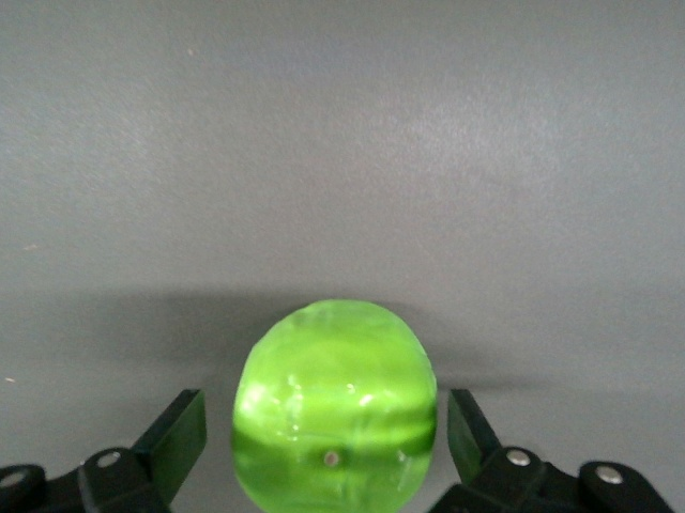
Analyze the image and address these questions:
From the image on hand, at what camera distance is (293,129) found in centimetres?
17.4

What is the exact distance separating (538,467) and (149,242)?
16.3 cm

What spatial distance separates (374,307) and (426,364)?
0.093 ft

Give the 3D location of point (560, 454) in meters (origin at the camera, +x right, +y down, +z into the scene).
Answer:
(0.096, 0.088, 0.183)

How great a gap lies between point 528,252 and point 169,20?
180 millimetres

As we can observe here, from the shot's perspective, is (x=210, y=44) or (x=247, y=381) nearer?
(x=247, y=381)

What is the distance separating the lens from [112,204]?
0.579ft

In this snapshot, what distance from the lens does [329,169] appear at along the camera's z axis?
0.175 meters

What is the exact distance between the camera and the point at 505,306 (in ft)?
0.586

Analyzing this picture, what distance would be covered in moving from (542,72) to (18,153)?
0.224 metres

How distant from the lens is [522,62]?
0.172 meters

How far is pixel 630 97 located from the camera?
17.2 centimetres

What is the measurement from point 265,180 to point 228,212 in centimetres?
2.1

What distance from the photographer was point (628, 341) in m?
0.179

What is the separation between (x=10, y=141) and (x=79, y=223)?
0.148 feet

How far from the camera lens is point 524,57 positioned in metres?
0.172

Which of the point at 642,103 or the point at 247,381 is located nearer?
the point at 247,381

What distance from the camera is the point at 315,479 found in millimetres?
116

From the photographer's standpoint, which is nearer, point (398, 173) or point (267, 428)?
point (267, 428)

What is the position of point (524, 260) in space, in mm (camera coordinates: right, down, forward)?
(77, 1, 177)

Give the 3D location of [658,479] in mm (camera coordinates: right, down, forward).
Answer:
(140, 99, 184)
